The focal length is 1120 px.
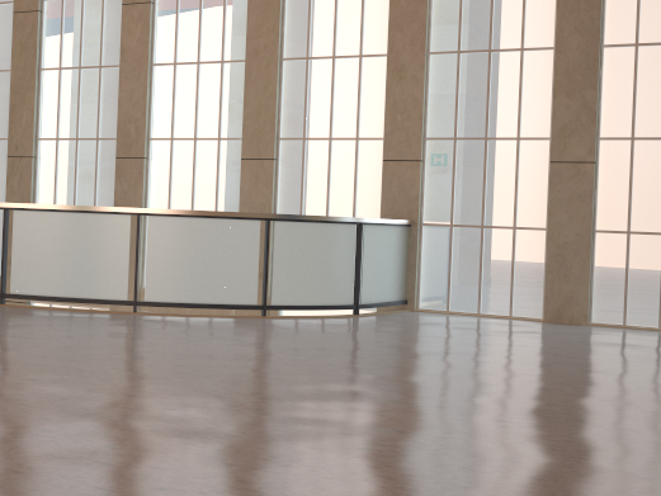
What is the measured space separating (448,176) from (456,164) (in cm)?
29

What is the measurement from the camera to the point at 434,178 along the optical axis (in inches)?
871

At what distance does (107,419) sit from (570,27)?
14.5 meters

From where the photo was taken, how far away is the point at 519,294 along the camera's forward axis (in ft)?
70.3

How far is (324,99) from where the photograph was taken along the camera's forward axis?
23157 millimetres

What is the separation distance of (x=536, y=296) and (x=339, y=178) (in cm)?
464

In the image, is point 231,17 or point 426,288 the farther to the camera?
point 231,17

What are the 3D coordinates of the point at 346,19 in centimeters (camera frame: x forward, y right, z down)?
(2293, 33, -466)

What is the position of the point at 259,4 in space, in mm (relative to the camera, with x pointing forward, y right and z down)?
(23646, -1507, -5162)

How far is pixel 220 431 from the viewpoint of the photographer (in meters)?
8.62

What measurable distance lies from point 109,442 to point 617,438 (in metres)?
4.11

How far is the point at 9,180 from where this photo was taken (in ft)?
87.5

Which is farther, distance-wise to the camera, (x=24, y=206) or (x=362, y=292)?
(x=362, y=292)

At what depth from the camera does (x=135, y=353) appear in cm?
1324

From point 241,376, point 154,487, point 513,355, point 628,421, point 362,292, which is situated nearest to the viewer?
point 154,487

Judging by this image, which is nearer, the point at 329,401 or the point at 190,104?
the point at 329,401

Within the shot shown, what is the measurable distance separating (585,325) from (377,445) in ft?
42.7

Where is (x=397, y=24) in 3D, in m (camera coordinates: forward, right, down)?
(22.29, 1.32, -4.42)

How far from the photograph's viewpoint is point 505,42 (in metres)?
21.5

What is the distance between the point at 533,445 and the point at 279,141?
50.8ft

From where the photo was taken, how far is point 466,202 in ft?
71.7

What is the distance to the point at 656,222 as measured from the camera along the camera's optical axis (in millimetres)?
20346

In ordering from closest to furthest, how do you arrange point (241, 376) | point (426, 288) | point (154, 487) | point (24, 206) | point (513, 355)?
1. point (154, 487)
2. point (241, 376)
3. point (513, 355)
4. point (24, 206)
5. point (426, 288)
